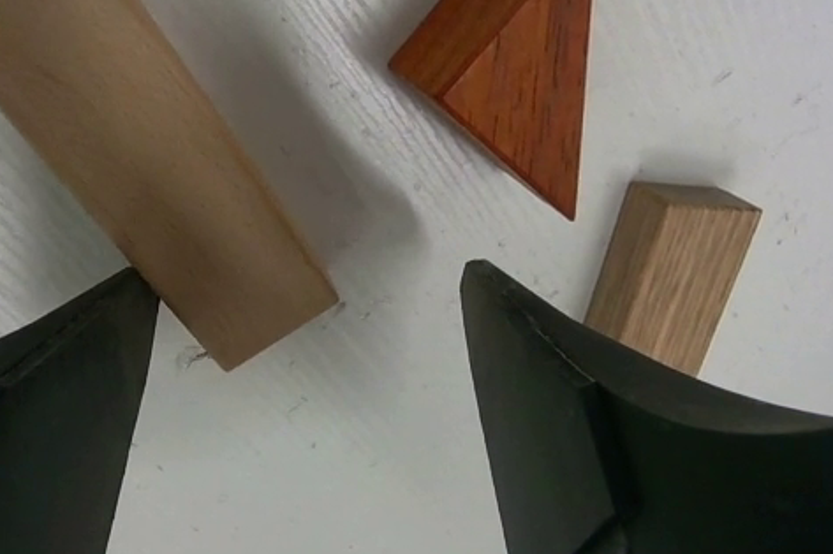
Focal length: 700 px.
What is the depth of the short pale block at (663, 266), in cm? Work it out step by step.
Real span ≈ 3.3 cm
Edge pixels: (610, 245), (730, 292)
Span in the image = √((730 - 610)² + (292 - 245)²) = 129 px
Distance from the camera = focal length · real span / span in the image = 700 · 3.3 / 129 = 17.9 cm
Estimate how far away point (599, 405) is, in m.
0.075
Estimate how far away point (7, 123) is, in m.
0.134
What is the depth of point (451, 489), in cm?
20.1
